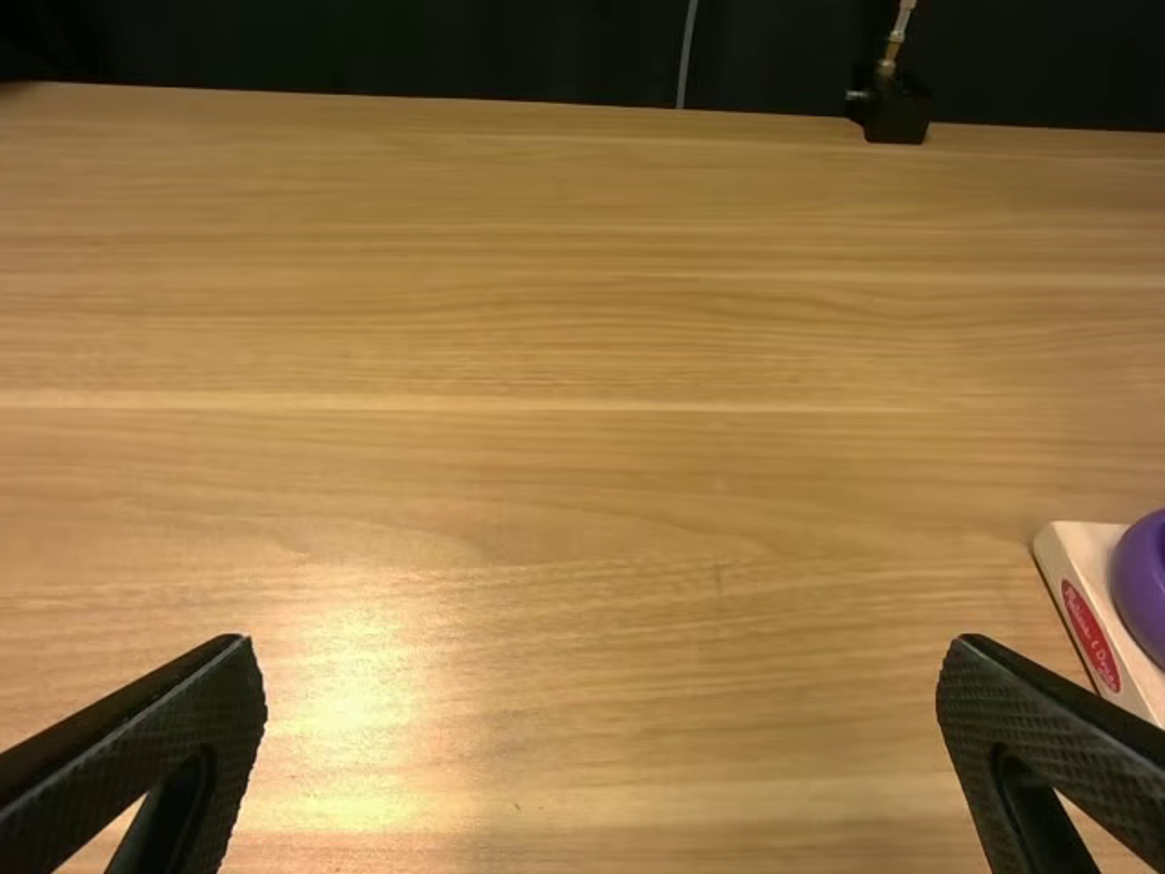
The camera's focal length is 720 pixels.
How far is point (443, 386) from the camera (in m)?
0.313
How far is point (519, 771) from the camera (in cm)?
19.9
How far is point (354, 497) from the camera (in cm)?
26.6
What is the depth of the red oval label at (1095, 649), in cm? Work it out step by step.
True size ≈ 3.8 cm
Edges: (1061, 581), (1117, 691)
Size in the image = sqrt((1117 - 1061)^2 + (691 - 581)^2) = 123 px
Distance = focal length * true size / size in the image = 720 * 3.8 / 123 = 22.2 cm
